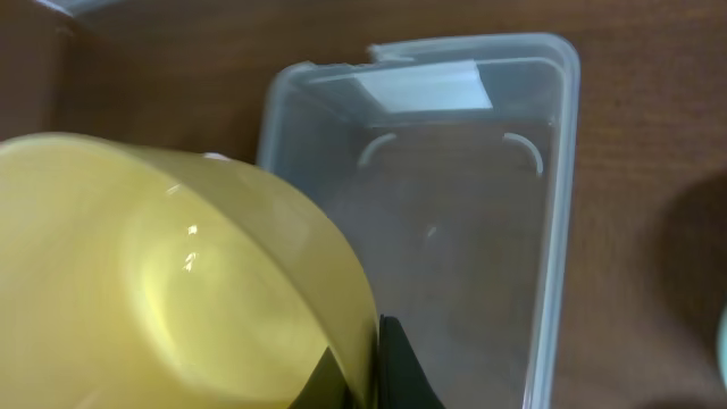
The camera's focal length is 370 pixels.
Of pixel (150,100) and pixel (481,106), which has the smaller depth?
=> Pixel (481,106).
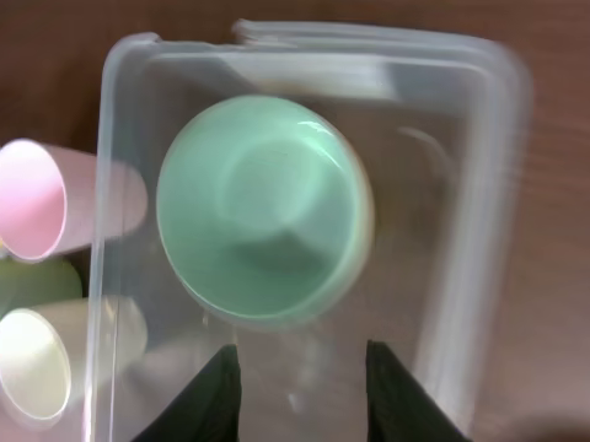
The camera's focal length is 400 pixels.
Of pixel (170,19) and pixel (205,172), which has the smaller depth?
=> Pixel (205,172).
